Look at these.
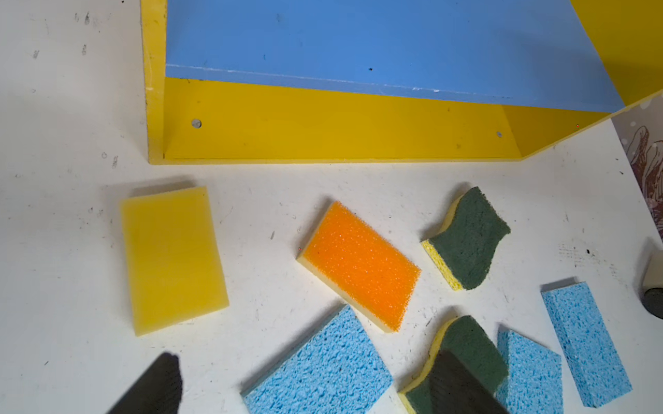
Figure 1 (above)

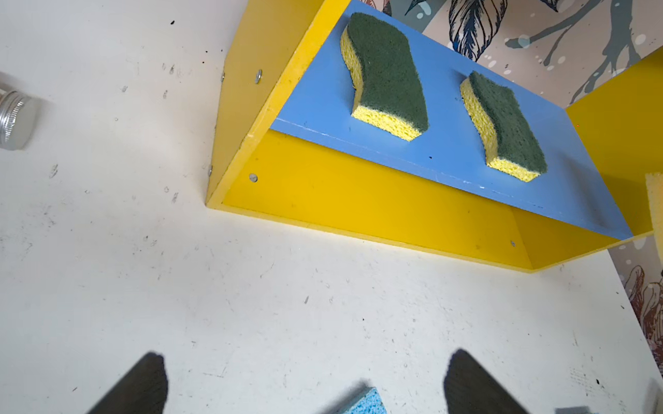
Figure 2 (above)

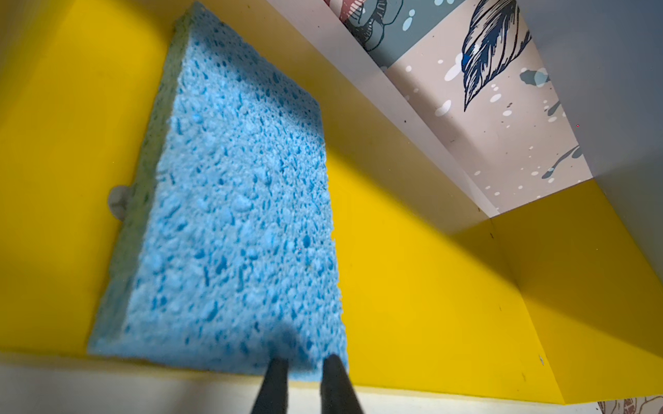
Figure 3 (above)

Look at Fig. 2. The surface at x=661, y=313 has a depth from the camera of 736 mm.
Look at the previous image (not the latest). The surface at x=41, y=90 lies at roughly 292 mm from the camera.
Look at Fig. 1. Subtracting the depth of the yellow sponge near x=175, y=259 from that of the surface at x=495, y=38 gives 80 mm.
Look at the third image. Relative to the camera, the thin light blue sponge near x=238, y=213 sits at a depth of 105 mm.
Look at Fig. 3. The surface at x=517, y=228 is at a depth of 468 mm.
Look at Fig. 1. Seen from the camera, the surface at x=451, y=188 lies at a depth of 470 mm.
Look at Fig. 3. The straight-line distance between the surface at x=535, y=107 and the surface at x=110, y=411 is 606 mm.
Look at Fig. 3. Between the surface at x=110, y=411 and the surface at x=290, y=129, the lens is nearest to the surface at x=110, y=411.
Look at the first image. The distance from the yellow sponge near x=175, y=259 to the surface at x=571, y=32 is 499 mm.
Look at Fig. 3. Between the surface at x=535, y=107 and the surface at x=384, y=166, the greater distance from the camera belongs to the surface at x=535, y=107.
